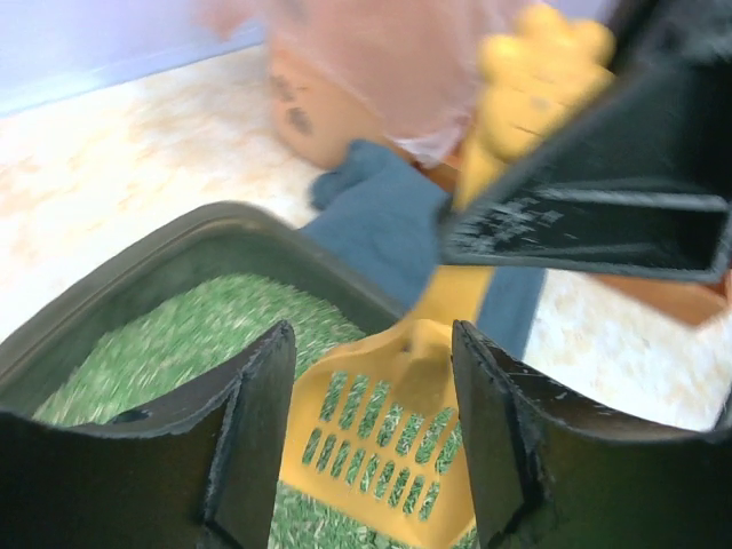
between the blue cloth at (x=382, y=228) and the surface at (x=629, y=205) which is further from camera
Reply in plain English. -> The blue cloth at (x=382, y=228) sits farther back.
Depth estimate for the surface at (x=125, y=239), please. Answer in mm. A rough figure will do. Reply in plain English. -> The depth is 403 mm.
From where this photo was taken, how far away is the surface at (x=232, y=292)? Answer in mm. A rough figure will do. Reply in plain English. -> Roughly 365 mm from the viewpoint.
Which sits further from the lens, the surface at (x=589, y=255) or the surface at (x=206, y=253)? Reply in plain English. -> I think the surface at (x=206, y=253).
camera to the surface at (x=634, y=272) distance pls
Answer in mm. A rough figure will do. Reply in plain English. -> Around 134 mm.
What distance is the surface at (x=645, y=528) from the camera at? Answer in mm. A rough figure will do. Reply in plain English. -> About 50 mm.
